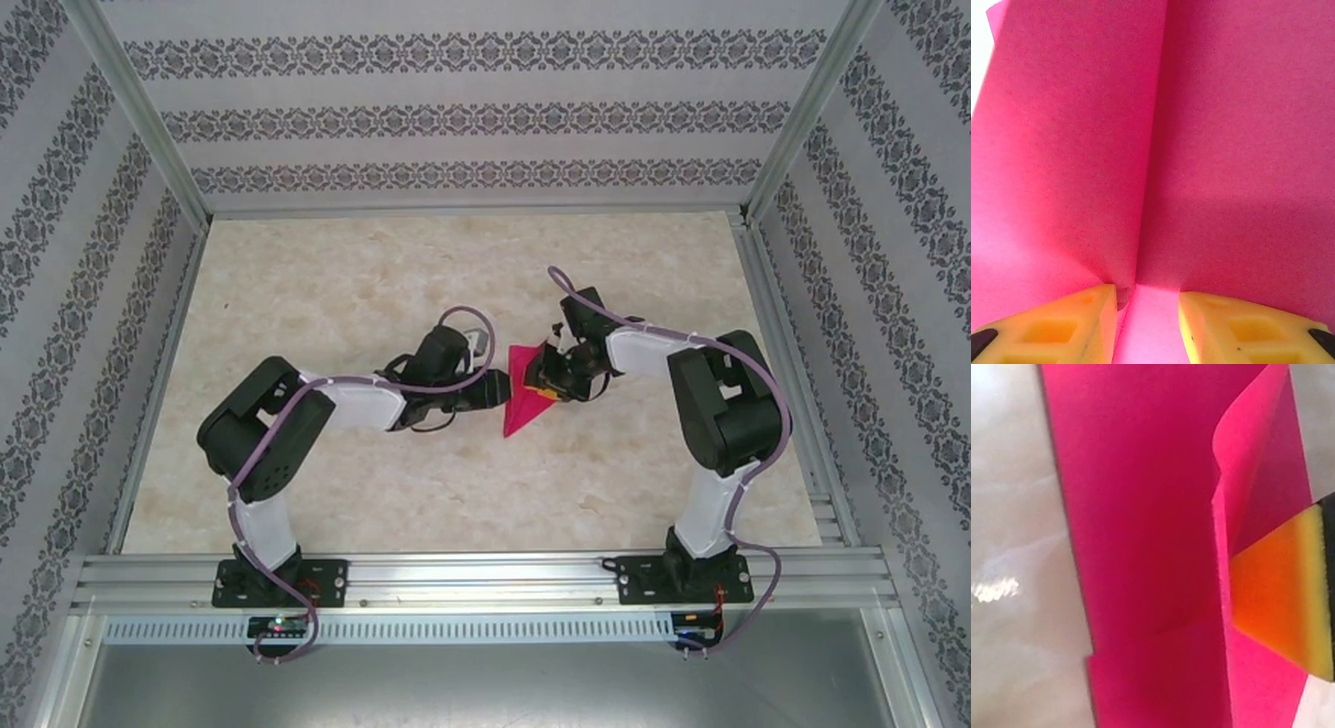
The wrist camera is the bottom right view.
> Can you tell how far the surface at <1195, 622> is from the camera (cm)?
Approximately 12.1 cm.
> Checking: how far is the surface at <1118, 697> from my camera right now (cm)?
About 12.1 cm from the camera.
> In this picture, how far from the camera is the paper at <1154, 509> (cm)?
13.0 cm from the camera.
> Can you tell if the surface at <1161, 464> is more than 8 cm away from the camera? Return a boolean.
True
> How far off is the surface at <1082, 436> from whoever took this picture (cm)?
Somewhere near 12.5 cm.
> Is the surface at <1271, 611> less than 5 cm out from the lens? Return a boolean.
False
